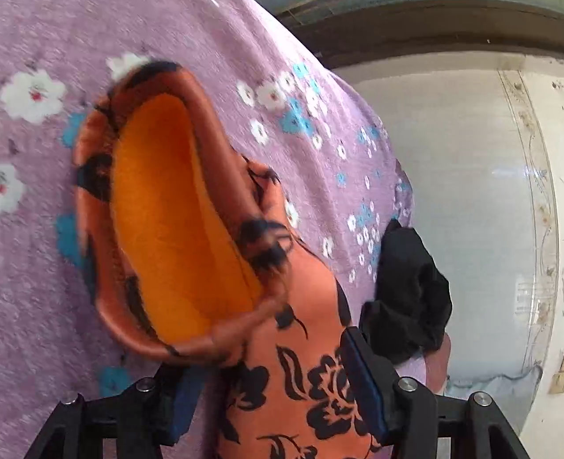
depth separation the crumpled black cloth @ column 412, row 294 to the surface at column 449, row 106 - 11.6 inches
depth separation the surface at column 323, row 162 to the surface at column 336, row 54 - 16.2 inches
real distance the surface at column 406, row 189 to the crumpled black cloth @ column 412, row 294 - 13.7 inches
